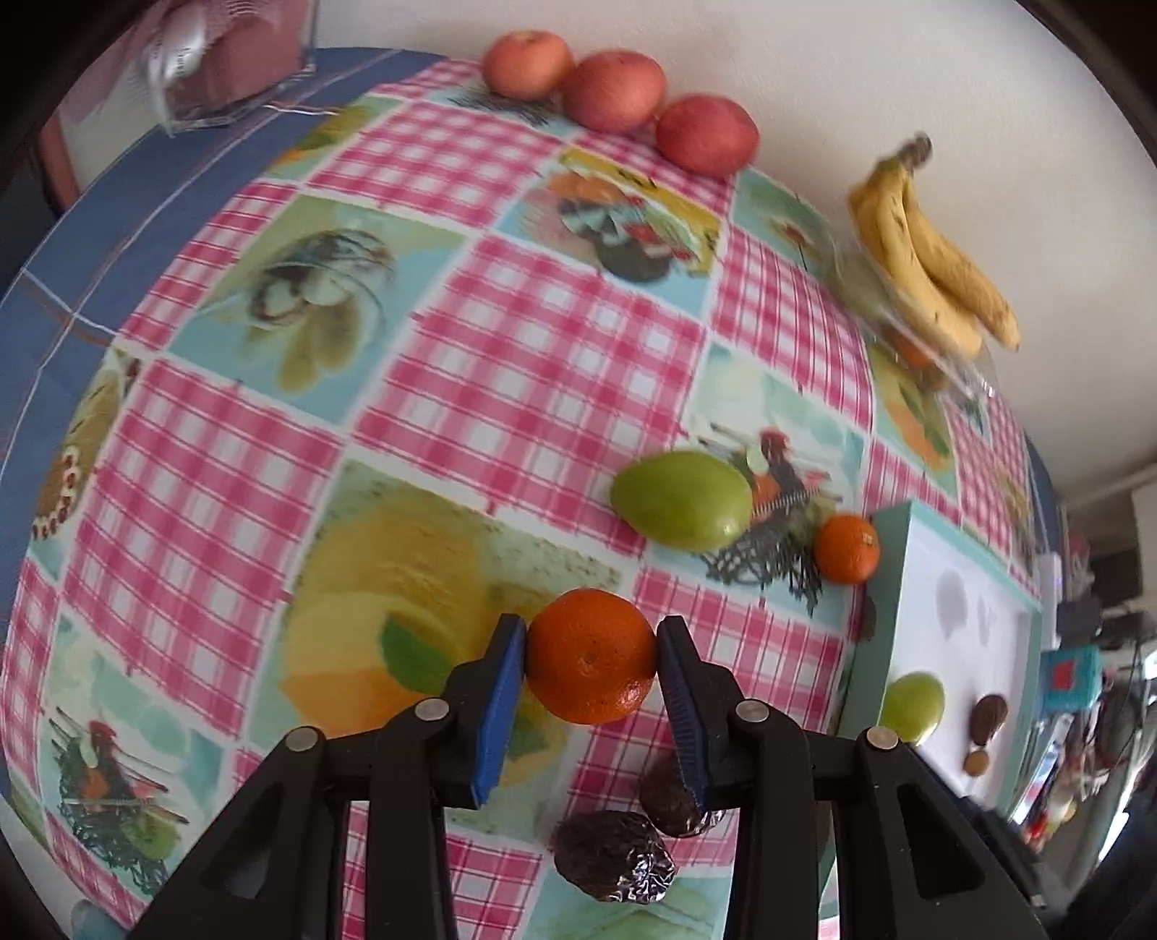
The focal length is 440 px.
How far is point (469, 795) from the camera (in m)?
0.062
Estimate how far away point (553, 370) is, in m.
0.176
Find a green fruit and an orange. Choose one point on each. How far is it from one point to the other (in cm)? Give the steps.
Green fruit: at (688, 500), depth ≈ 14.6 cm
Orange: at (592, 651), depth ≈ 10.8 cm
Offset in the image plane ≈ 5.1 cm
Depth offset = 14.6 − 10.8 = 3.8 cm
Total distance = √(offset in the image plane² + depth offset²) = √(5.1² + 3.8²) = 6.4 cm
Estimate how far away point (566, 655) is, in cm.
10.8
